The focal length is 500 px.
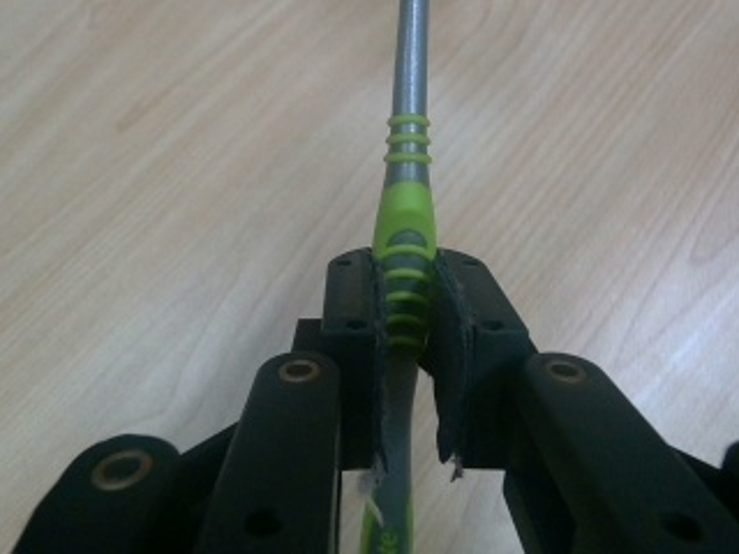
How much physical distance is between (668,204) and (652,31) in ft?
0.263

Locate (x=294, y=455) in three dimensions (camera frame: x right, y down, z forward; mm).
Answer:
(-9, 21, 57)

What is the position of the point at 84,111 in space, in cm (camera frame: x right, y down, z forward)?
(-13.2, -7.6, 22.7)

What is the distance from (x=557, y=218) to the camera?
19.7cm

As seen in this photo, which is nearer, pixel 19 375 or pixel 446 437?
pixel 446 437

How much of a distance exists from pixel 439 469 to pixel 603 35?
0.192 metres

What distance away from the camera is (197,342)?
19.4 centimetres

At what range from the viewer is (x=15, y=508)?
182 mm

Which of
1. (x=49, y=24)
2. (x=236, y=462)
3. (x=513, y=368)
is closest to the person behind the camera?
(x=236, y=462)

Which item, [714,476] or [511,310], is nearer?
[714,476]

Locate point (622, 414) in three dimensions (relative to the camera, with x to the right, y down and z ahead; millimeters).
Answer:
(32, 17, 64)

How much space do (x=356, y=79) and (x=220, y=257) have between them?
0.321ft

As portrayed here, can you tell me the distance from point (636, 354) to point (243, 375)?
14.4 centimetres

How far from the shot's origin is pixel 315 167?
0.210 meters

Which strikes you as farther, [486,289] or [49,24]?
[49,24]

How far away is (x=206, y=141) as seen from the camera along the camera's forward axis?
0.714ft

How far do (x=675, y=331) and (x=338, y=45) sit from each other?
0.181 m

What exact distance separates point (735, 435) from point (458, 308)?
147mm

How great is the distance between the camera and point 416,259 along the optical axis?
108mm

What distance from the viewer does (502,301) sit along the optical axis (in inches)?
3.46

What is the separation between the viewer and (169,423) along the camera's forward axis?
0.186 metres

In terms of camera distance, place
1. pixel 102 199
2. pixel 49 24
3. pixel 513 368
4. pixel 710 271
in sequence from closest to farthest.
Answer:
1. pixel 513 368
2. pixel 710 271
3. pixel 102 199
4. pixel 49 24

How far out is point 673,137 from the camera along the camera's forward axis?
203 millimetres
